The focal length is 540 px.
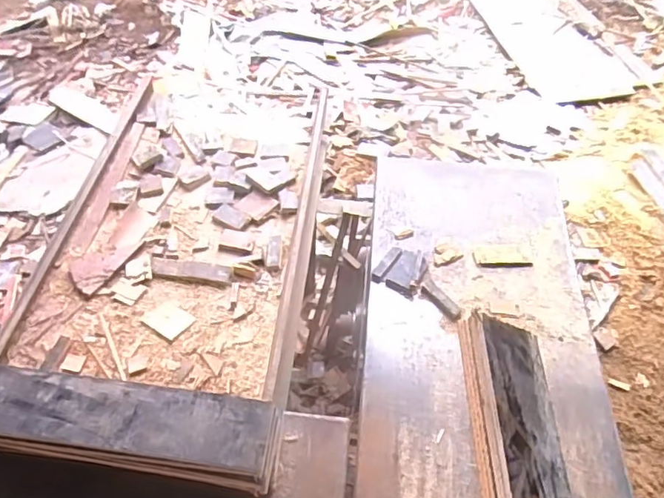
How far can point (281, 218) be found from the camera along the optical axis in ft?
3.850

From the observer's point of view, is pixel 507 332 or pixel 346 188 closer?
pixel 507 332

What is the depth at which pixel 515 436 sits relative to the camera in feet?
1.302

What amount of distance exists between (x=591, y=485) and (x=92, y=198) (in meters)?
1.074

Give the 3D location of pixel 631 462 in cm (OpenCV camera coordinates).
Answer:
(83.2, 59.5, 150.9)

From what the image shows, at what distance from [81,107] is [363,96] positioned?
4.251 ft

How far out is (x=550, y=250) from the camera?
3.392ft

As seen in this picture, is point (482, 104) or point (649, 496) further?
point (482, 104)

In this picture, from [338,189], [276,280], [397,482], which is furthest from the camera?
[338,189]

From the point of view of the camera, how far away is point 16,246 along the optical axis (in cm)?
185.9

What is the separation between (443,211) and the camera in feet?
3.551

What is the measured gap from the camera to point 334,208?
1238mm

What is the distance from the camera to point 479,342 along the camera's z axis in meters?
0.428

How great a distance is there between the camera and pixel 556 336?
0.911 m

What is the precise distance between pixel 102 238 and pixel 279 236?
36.3cm

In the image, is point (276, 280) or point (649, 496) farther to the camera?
point (649, 496)

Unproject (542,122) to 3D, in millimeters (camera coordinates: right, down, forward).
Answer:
(935, -562, 2455)

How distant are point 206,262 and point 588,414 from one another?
0.726m

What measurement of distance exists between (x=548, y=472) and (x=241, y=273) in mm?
754

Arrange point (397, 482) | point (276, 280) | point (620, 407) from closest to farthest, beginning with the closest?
point (397, 482) < point (276, 280) < point (620, 407)

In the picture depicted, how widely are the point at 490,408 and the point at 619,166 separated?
6.615 ft

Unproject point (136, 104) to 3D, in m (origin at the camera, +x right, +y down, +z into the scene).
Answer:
(-0.493, -0.365, 1.377)

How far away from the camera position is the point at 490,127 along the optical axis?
7.691ft
